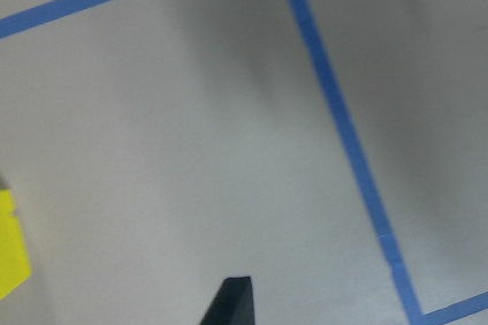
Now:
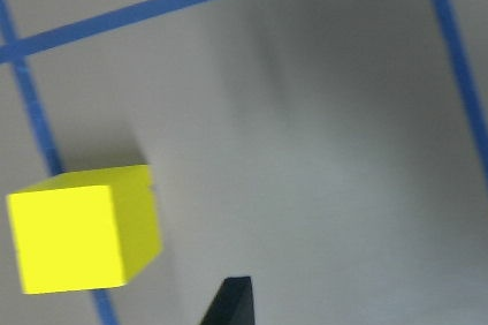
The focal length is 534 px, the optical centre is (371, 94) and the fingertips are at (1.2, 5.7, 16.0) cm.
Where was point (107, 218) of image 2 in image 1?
out of view
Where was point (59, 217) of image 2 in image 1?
out of view
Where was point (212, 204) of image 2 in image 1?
[81, 224]
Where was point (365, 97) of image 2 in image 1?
[232, 105]
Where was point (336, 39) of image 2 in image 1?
[199, 49]
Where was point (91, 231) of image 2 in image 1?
out of view
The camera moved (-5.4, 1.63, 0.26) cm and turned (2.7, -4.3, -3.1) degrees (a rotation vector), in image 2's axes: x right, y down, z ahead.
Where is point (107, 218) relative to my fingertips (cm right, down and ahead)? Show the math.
Same point in image 1: out of view, so can't triangulate
Depth ≈ 25.6 cm
Right of the camera = (x - centre x) · depth / focal length = (107 - 371) · 25.6 / 534 = -12.7 cm
Down from the camera = (y - centre y) · depth / focal length = (218 - 94) · 25.6 / 534 = 5.9 cm
From the fingertips = (right, down, depth) - fingertips = (-12.7, 5.9, 25.6) - (1.2, 5.7, 16.0) = (-13.9, 0.2, 9.6) cm
Is that point where the fingertips would close? no
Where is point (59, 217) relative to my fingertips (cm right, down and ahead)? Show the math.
Same point in image 1: out of view, so can't triangulate
Depth ≈ 25.5 cm
Right of the camera = (x - centre x) · depth / focal length = (59 - 371) · 25.5 / 534 = -14.9 cm
Down from the camera = (y - centre y) · depth / focal length = (217 - 94) · 25.5 / 534 = 5.9 cm
From the fingertips = (right, down, depth) - fingertips = (-14.9, 5.9, 25.5) - (1.2, 5.7, 16.0) = (-16.1, 0.2, 9.5) cm
Is that point where the fingertips would close? no
